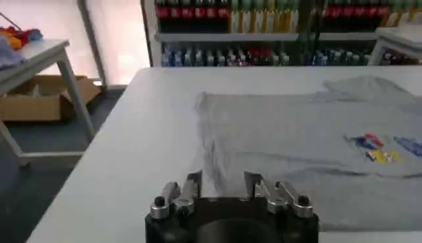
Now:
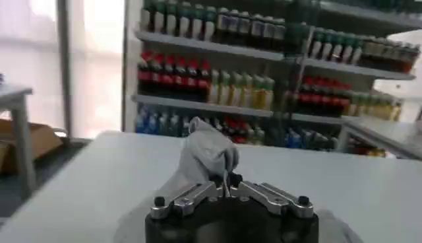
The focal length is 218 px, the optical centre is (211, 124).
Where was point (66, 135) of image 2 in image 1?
[101, 83]
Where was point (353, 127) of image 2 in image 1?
[389, 40]
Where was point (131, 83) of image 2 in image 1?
[152, 22]
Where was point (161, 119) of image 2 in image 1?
[186, 55]
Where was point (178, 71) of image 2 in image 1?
[196, 2]
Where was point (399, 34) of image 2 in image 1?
out of view
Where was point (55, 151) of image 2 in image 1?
[95, 99]
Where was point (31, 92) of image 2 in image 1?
[68, 44]
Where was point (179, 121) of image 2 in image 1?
[203, 56]
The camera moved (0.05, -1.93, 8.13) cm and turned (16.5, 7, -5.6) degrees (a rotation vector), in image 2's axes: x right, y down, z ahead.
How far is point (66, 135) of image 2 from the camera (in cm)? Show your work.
Same point in image 1: (101, 83)
Lens distortion: small
Corrected for the turn = (101, 83) rotated by (-16.5, -7, 5.6) degrees = (70, 133)
Shift in x = 70 - 66 = 4 px, too small to triangulate
Depth by eye ≈ 193.9 cm
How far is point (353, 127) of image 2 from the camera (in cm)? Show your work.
Same point in image 1: (389, 40)
Lens distortion: small
Corrected for the turn = (389, 40) rotated by (-16.5, -7, 5.6) degrees = (344, 124)
Shift in x = 344 - 353 = -9 px, too small to triangulate
Depth by eye ≈ 127.2 cm
